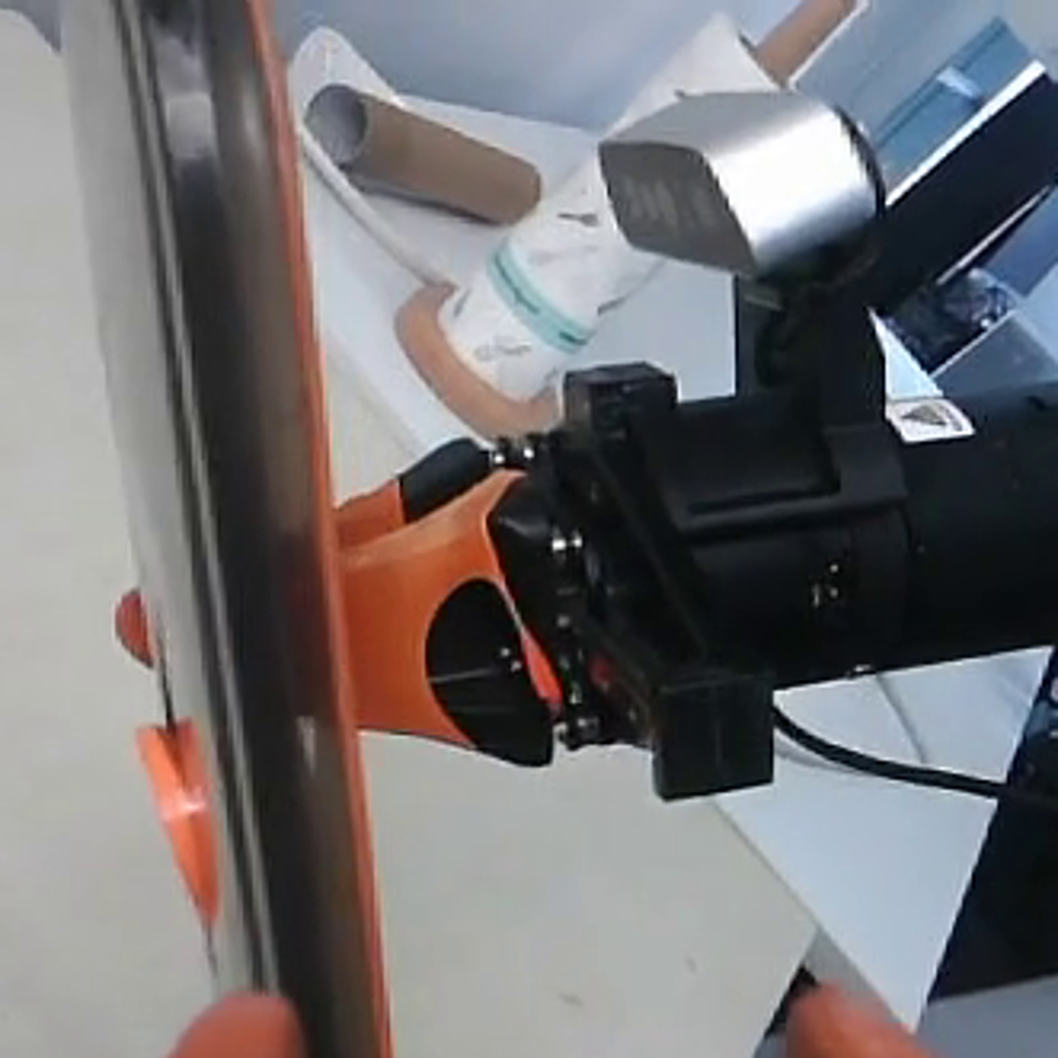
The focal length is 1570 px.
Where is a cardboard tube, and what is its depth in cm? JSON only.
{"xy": [385, 145], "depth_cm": 112.2}
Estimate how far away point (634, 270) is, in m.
1.001
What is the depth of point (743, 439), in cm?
31.3
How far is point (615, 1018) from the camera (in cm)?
70.7
